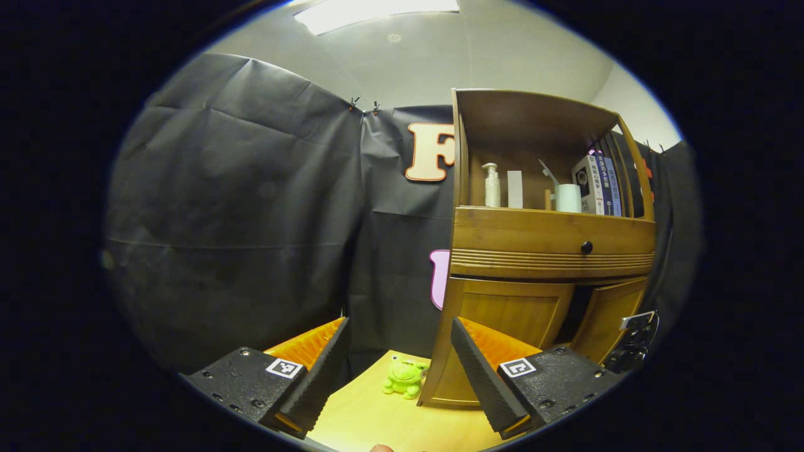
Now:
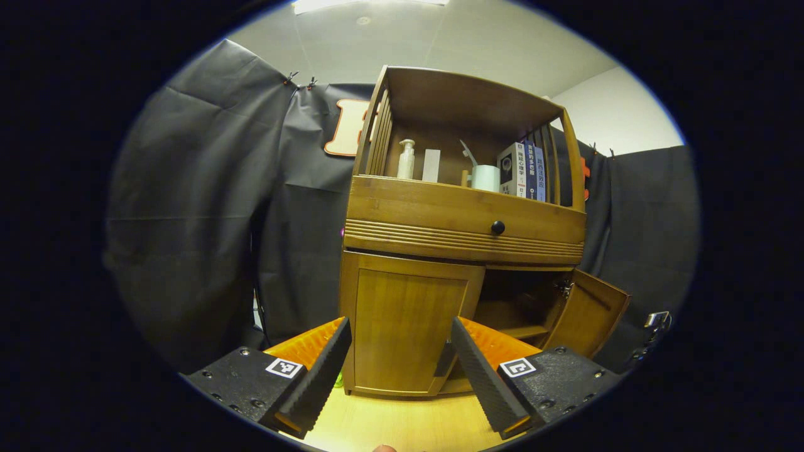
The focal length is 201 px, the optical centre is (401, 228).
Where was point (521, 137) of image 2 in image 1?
[589, 147]
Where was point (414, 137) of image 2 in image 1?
[493, 158]
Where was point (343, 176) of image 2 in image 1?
[428, 202]
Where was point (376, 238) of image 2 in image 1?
[481, 265]
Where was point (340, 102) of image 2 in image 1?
[411, 126]
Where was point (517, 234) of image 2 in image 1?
[602, 251]
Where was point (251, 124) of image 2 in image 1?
[330, 154]
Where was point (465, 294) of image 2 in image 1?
[556, 310]
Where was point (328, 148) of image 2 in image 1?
[409, 174]
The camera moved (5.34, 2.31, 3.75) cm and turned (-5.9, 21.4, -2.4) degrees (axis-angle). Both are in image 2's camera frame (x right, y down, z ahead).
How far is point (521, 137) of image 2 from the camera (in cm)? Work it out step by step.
In image 1: (589, 147)
Lens distortion: too large to triangulate
Estimated depth ≈ 66.8 cm
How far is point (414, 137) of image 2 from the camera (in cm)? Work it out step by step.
In image 1: (493, 158)
Lens distortion: too large to triangulate
Estimated depth ≈ 75.2 cm
